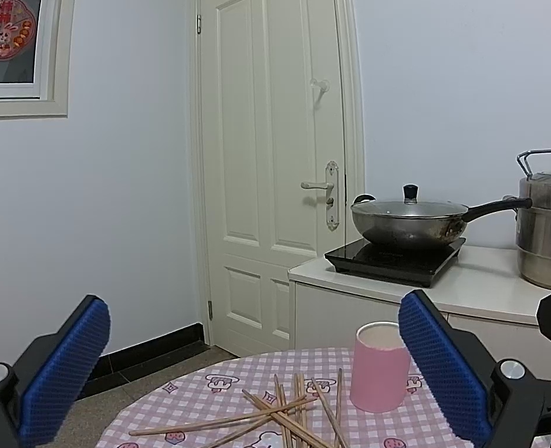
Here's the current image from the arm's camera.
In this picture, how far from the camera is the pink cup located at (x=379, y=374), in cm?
about 43.4 cm
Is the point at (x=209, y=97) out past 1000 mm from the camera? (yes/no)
yes
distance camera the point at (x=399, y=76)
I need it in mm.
about 1090 mm
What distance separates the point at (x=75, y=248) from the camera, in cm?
about 146.1 cm
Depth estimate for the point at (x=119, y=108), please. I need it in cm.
about 155.2 cm
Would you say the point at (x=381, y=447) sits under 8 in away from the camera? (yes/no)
no
